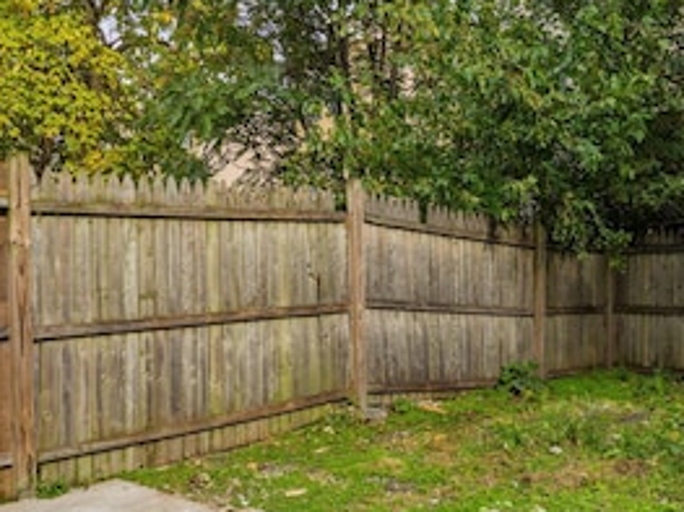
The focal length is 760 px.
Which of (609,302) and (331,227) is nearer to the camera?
(331,227)

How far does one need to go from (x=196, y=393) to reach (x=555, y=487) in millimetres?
2681

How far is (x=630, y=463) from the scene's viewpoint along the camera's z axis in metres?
4.93

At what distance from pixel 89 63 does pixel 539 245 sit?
26.2 feet

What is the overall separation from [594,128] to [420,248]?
7.11 ft

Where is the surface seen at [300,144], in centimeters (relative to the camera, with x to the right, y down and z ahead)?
(-43, -136, 973)

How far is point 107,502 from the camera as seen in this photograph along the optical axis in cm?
474

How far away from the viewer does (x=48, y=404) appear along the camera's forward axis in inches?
199

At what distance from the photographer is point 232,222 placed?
6.03m

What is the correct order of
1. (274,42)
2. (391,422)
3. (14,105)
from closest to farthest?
(391,422) → (274,42) → (14,105)

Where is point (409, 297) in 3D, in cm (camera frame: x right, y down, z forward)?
(68, 40, 722)

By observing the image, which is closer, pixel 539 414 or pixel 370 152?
pixel 539 414

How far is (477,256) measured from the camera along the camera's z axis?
7.85 m

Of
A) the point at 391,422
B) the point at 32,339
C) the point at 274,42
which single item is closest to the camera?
the point at 32,339

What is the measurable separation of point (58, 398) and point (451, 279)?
3.82 metres

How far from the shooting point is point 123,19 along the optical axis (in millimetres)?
13843

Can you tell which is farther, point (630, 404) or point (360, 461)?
point (630, 404)

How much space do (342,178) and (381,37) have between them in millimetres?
2071

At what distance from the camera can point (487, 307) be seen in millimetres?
7922

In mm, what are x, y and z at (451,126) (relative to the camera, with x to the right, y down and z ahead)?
(1142, -1300, 7698)

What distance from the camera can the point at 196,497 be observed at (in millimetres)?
4749

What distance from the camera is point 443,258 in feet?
24.7

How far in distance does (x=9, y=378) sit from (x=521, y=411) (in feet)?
13.7
